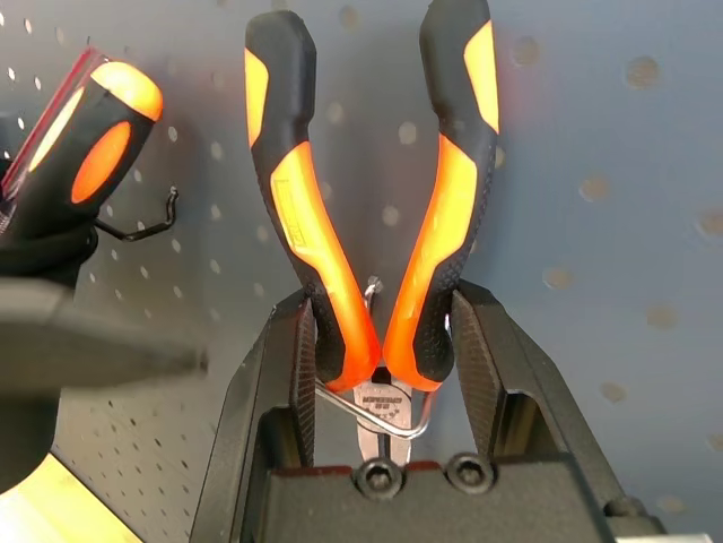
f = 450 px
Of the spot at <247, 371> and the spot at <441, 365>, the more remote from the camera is the spot at <441, 365>.
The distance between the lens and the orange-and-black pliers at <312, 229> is 108 millimeters.
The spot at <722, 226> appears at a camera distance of 106 millimeters.
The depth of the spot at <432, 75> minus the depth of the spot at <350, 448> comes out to -101 millimeters.
